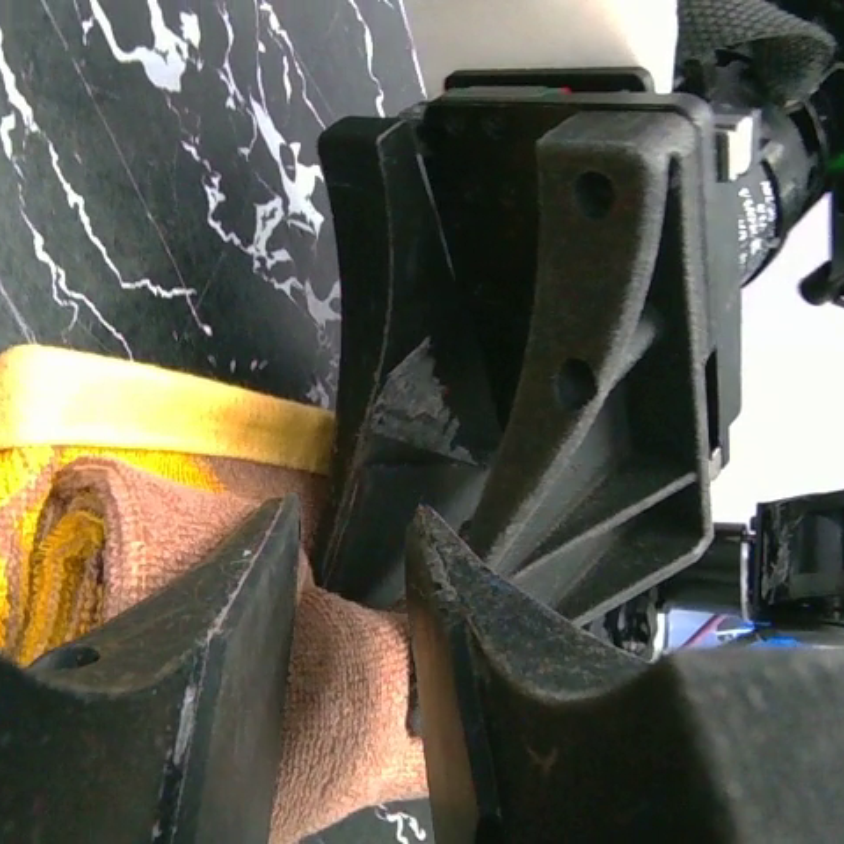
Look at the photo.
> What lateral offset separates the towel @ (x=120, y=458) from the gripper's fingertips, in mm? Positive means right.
-42
